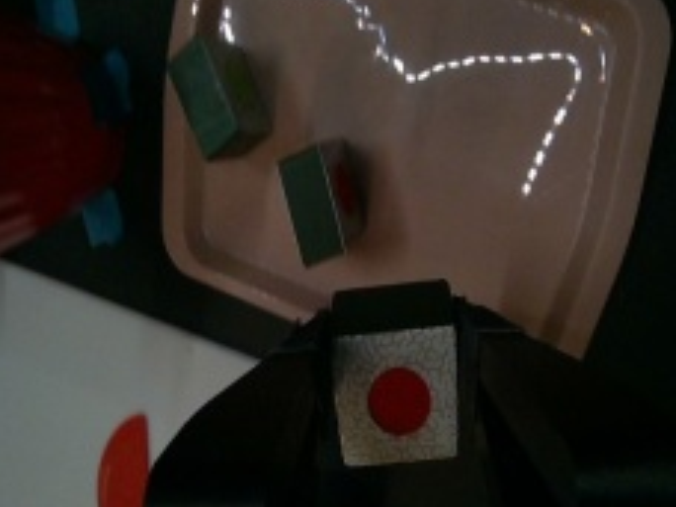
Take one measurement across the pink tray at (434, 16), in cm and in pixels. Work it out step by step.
Actual size ≈ 20.7 cm
Edges: (166, 82), (648, 163)
Size in the image = √((648 − 166)² + (163 − 82)²) = 489 px
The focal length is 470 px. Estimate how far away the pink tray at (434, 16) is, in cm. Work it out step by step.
Depth = focal length × actual size / size in the image = 470 × 20.7 / 489 = 19.9 cm
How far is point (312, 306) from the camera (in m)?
0.236
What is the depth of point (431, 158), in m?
0.218
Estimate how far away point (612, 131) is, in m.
0.199
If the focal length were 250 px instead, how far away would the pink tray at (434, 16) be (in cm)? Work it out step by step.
Depth = focal length × actual size / size in the image = 250 × 20.7 / 489 = 10.6 cm
